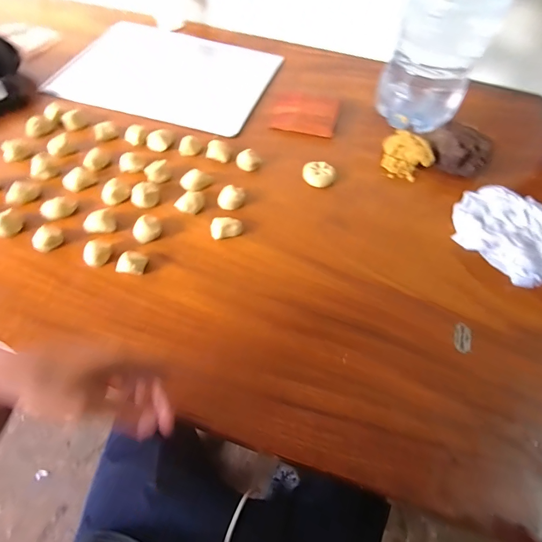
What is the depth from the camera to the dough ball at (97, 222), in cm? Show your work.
Edges: (82, 225), (117, 224)
Physical size across the view ≈ 5.4 cm
Size in the image = √((117 - 82)² + (225 - 224)²) = 35 px
Focal length ≈ 340 px
Distance = focal length · physical size / size in the image = 340 · 5.4 / 35 = 52.5 cm
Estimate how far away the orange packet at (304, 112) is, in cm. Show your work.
Edges: (272, 108), (337, 119)
Physical size across the view ≈ 13.8 cm
Size in the image = √((337 - 272)² + (119 - 108)²) = 66 px
Distance = focal length · physical size / size in the image = 340 · 13.8 / 66 = 71.1 cm
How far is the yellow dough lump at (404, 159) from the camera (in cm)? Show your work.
Edges: (381, 157), (435, 157)
Physical size across the view ≈ 10.0 cm
Size in the image = 435 - 381 = 54 px
Distance = focal length · physical size / size in the image = 340 · 10.0 / 54 = 63.0 cm
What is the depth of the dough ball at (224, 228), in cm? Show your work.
Edges: (209, 228), (243, 228)
Physical size across the view ≈ 5.3 cm
Size in the image = 243 - 209 = 34 px
Distance = focal length · physical size / size in the image = 340 · 5.3 / 34 = 53.0 cm
